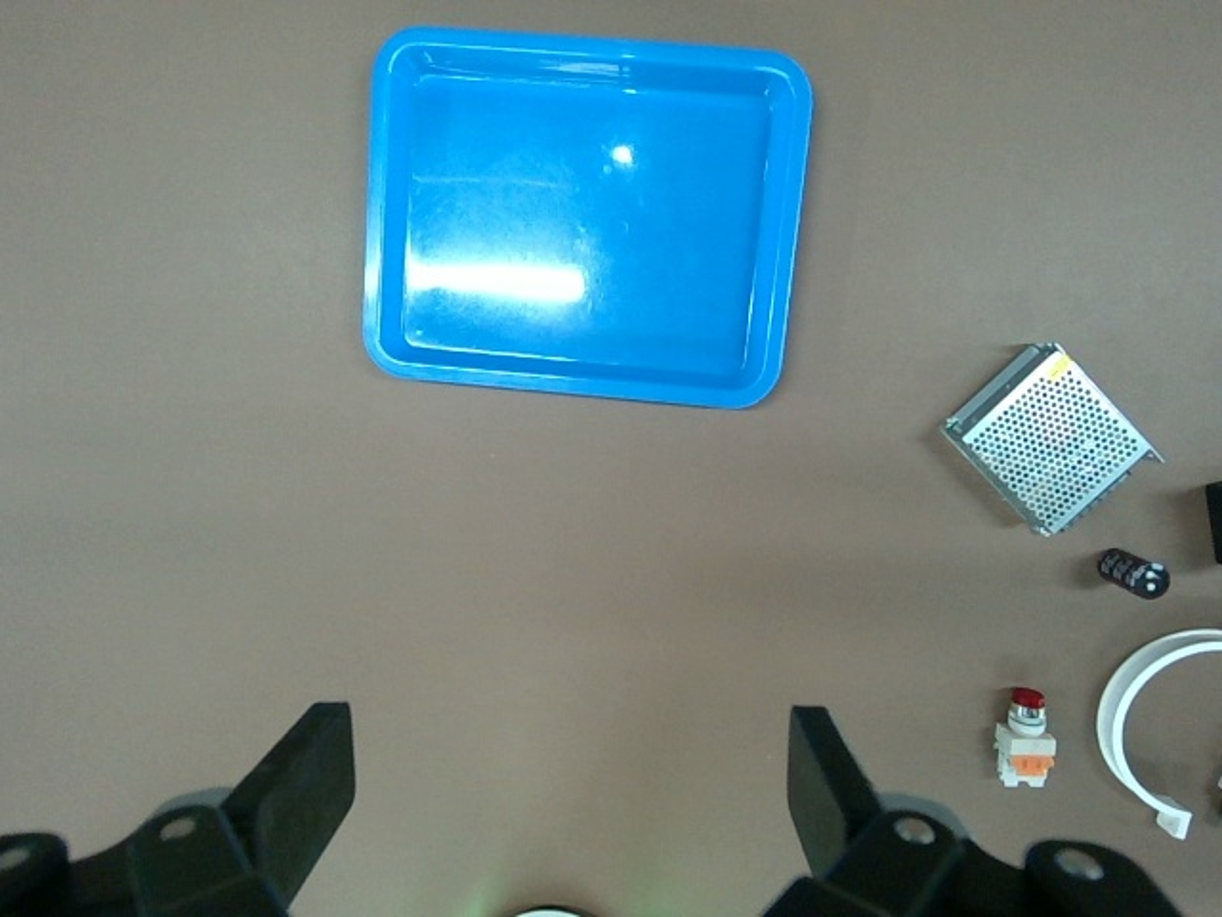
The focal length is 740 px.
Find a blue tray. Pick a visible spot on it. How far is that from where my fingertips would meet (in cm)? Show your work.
Where the fingertips would meet: at (570, 746), depth ≈ 16.4 cm
Blue tray: at (587, 199), depth ≈ 59.1 cm
Forward = object depth − fingertip depth = 59.1 − 16.4 = 42.7 cm
Right of the fingertips ≈ -1.4 cm
Down from the fingertips ≈ -27.6 cm
Distance = √(forward² + right² + down²) = √(42.7² + (-1.4)² + (-27.6)²) = 50.9 cm
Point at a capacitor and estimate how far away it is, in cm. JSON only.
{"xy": [1142, 577], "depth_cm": 56.7}
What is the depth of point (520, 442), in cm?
62.4
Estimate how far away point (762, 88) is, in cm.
56.3
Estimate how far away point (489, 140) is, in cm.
58.8
